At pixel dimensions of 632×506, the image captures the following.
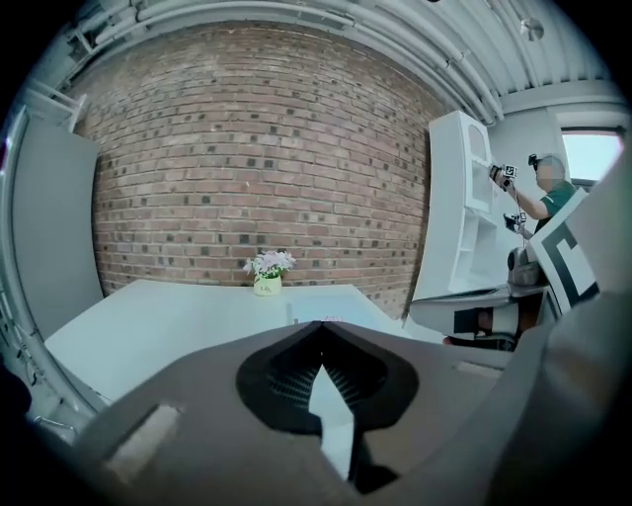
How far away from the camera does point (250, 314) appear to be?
0.477 m

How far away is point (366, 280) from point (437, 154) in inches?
39.42

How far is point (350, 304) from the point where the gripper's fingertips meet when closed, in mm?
553

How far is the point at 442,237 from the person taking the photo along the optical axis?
776 mm

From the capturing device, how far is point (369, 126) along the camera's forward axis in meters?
0.688

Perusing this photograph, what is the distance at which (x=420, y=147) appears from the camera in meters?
0.819

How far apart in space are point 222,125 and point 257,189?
0.367m

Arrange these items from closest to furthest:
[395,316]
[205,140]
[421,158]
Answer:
[205,140], [421,158], [395,316]

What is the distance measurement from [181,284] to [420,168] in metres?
1.614

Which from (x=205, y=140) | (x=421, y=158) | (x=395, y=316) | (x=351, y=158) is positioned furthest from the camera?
(x=395, y=316)

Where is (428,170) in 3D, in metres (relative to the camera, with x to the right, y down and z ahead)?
(0.821, -0.597, 0.876)

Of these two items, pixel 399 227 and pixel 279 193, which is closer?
pixel 279 193

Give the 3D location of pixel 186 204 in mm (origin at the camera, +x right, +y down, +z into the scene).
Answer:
(-593, -211, 527)

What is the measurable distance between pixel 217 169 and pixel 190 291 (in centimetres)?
56.0

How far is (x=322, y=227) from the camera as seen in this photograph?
0.736 metres

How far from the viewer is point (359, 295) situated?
69.8 cm

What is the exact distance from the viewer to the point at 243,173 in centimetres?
57.9

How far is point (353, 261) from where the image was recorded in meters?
0.829

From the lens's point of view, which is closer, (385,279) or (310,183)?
(310,183)

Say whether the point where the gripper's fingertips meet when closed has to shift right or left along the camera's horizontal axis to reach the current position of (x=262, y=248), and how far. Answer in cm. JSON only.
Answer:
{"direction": "left", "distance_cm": 26.7}

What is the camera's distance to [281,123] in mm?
568

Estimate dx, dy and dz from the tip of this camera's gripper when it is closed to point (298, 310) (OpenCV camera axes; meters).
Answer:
(-0.079, 0.176, 0.430)

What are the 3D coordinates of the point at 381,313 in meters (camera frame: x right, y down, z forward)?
(0.257, 0.253, 0.544)

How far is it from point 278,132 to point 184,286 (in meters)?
0.861

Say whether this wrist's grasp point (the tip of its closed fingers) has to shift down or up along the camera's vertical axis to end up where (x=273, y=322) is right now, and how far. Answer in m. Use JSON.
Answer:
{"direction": "down", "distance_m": 0.186}

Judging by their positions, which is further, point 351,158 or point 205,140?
point 351,158

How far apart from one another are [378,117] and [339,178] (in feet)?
1.713
